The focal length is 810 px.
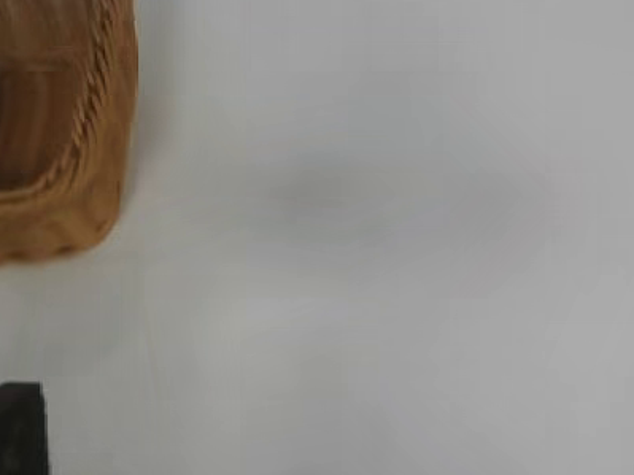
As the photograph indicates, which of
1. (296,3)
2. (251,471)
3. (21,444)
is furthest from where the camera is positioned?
(296,3)

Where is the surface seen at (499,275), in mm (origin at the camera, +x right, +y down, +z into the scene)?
(83, 17, 367)

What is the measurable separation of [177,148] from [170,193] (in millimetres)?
28

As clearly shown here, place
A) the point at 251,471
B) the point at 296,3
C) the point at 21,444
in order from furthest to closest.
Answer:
the point at 296,3 > the point at 251,471 > the point at 21,444

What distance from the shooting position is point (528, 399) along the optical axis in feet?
1.099

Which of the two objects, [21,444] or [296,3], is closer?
[21,444]

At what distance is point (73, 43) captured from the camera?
473mm

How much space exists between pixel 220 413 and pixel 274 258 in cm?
7.8

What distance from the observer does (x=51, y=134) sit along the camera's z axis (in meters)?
0.441

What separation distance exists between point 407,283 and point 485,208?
5.5 centimetres

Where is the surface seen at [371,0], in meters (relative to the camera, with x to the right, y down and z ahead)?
(0.031, -0.137, 0.469)

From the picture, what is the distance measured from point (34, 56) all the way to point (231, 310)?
206 mm

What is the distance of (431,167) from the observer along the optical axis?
1.321 feet

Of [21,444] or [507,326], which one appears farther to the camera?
[507,326]

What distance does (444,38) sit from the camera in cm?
44.7

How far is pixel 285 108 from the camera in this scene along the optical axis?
43.3cm

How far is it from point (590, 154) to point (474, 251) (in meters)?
0.080

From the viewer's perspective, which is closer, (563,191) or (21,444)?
(21,444)

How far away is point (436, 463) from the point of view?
0.325 metres

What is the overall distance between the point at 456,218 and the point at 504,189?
0.093 ft

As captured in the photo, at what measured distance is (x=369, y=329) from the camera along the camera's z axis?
0.360 meters

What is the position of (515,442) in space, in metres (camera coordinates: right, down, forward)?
(0.080, 0.082, 0.326)

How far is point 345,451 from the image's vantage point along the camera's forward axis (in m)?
0.331
